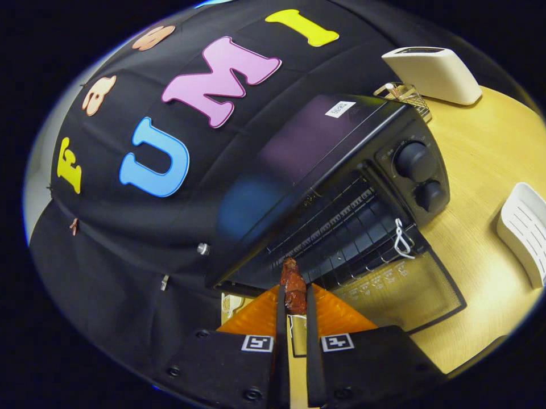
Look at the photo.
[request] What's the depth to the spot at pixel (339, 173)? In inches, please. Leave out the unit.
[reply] 5.0
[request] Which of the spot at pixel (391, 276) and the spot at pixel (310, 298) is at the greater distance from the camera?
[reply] spot at pixel (391, 276)
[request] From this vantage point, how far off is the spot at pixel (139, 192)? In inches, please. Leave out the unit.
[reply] 26.5
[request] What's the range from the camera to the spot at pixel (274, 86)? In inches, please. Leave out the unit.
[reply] 19.4
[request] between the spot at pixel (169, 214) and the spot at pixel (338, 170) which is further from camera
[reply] spot at pixel (169, 214)
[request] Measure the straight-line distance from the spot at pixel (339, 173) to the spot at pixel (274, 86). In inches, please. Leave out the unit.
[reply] 22.0
